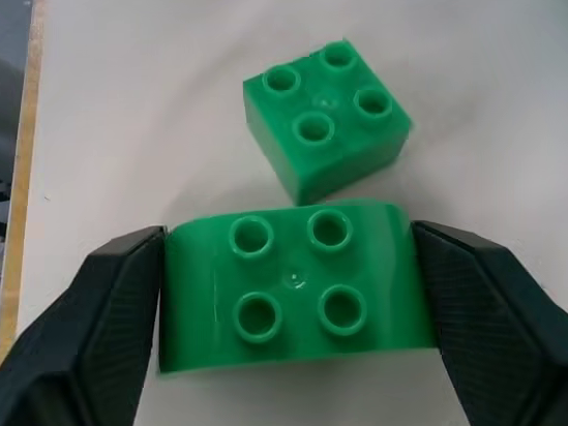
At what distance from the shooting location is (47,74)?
0.470 ft

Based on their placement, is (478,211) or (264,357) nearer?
(264,357)

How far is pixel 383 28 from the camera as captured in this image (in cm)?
14.2

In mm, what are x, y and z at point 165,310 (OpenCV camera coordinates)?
(-26, 21, 89)

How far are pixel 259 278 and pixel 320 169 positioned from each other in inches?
1.24

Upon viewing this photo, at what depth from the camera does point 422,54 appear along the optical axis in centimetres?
13.5

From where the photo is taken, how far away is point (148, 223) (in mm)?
119

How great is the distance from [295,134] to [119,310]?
2.23 inches

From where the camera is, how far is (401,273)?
0.087m

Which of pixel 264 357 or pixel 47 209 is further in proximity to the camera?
pixel 47 209

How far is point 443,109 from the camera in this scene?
0.411 feet

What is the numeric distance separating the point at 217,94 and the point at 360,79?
0.165 feet

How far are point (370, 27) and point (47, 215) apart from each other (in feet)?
0.406

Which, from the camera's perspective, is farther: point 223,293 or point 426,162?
point 426,162

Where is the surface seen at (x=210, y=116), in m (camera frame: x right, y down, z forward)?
(-0.024, -0.031, 0.131)

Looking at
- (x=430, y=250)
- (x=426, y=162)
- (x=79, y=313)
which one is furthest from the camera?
(x=426, y=162)

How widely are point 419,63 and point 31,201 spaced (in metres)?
0.131

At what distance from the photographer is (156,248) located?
0.089 metres

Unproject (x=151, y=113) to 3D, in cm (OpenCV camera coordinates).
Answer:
(-4.4, -3.3, 13.4)

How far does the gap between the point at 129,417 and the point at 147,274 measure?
26mm

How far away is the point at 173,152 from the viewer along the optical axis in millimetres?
127

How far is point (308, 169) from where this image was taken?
0.097 m

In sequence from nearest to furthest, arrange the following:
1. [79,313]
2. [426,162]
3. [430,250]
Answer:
[79,313], [430,250], [426,162]
